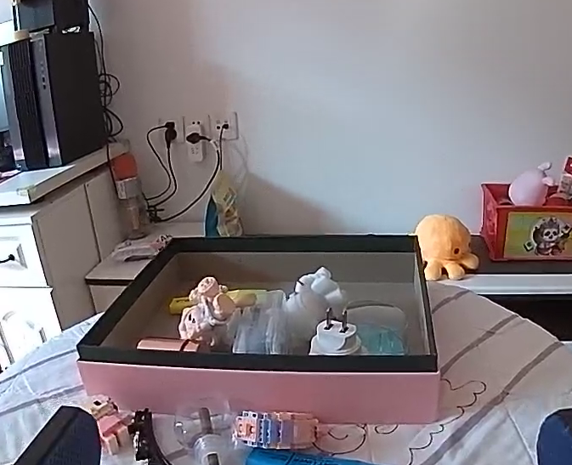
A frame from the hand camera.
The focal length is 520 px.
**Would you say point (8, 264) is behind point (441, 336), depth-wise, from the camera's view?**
yes

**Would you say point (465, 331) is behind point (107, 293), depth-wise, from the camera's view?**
no

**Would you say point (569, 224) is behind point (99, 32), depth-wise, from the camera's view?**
no

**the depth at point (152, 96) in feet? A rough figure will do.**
~5 ft

